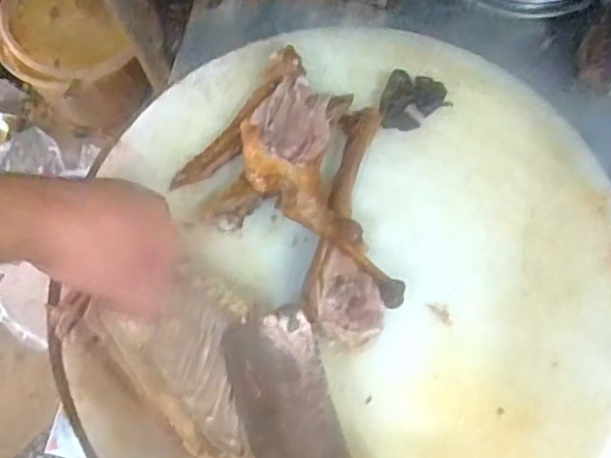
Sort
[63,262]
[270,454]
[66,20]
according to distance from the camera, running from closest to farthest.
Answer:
[63,262] → [270,454] → [66,20]

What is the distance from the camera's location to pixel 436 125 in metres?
0.58

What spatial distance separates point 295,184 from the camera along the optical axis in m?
0.52

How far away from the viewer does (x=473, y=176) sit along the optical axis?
574 millimetres

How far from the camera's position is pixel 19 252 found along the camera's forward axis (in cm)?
38.8

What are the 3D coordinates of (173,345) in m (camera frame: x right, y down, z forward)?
(-0.100, 0.089, 0.525)

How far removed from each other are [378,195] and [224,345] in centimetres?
17.6

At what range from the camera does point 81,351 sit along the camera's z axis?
1.689ft

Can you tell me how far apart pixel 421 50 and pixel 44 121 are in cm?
60.9

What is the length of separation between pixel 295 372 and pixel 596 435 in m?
0.24

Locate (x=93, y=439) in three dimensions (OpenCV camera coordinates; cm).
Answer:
(-15.8, 15.8, 52.1)

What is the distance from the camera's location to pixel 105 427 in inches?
20.37

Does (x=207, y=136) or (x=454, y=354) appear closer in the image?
(x=454, y=354)

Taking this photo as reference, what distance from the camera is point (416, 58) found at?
605mm

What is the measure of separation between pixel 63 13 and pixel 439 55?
504mm

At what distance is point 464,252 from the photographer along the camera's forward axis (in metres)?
0.56

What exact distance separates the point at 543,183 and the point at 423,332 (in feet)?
0.55

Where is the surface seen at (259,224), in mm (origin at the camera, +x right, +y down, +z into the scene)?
(-38, -4, 564)

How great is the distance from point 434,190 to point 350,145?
80 mm

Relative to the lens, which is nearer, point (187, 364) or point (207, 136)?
point (187, 364)

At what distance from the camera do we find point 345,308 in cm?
52.2

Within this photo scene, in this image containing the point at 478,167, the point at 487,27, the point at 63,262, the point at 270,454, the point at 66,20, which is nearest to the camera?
the point at 63,262

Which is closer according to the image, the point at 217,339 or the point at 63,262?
the point at 63,262
